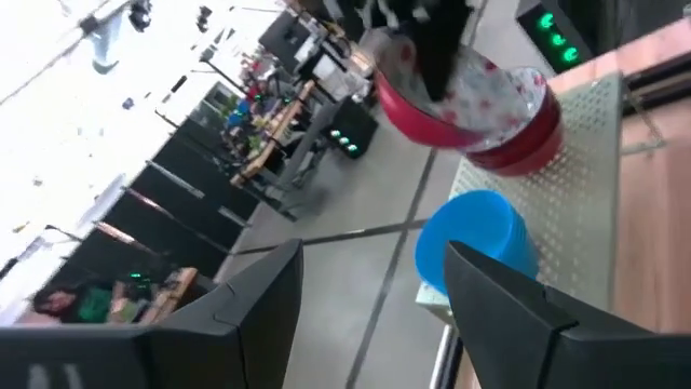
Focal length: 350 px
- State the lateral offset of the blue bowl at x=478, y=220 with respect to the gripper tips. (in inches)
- Roughly 5.5 in right for the blue bowl at x=478, y=220.
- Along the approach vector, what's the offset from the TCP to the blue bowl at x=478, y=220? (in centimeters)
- 27.7 cm.
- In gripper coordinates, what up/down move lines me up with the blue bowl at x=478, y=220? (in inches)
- In the gripper's own frame, the vertical correction needed to align with the blue bowl at x=478, y=220 is 4.3 in down.
